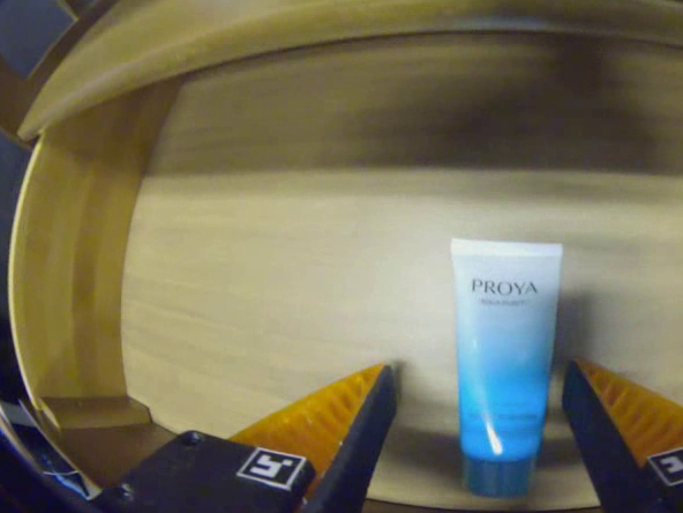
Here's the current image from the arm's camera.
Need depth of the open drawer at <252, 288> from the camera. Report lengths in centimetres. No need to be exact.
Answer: Its depth is about 19 cm.
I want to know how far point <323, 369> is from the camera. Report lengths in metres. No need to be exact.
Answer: Its depth is about 0.16 m.
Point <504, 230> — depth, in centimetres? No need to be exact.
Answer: It's roughly 14 cm from the lens.
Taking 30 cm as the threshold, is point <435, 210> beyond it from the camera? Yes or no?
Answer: No
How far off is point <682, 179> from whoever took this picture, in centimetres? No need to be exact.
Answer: The depth is 11 cm.
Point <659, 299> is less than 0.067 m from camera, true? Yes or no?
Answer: No
